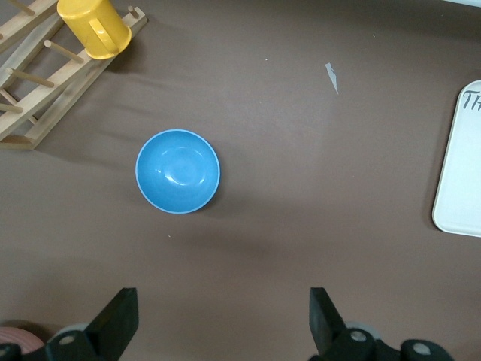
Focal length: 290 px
> how far ahead along the gripper direction is the blue bowl at x=178, y=171
Report lengths in centimetres.
Roughly 34.4 cm.
> Operator question: how far should I jog the arm left/right and up/down to center on the blue bowl at x=178, y=171? Report lengths in centimetres.
The move is 10.1 cm to the left and 5.3 cm up.
